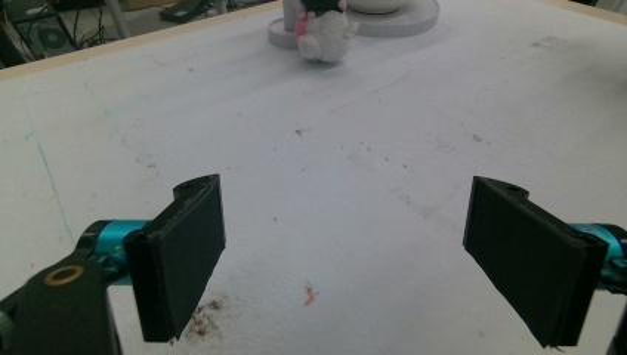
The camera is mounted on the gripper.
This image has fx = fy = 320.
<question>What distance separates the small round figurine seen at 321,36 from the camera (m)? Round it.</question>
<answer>0.31 m.</answer>
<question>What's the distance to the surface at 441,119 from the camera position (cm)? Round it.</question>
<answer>28 cm.</answer>
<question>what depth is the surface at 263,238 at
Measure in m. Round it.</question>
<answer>0.19 m.</answer>
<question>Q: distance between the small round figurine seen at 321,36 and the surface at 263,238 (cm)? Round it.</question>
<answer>22 cm.</answer>
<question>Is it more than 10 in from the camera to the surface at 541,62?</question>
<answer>Yes.</answer>
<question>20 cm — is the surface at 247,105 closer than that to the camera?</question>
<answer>No.</answer>
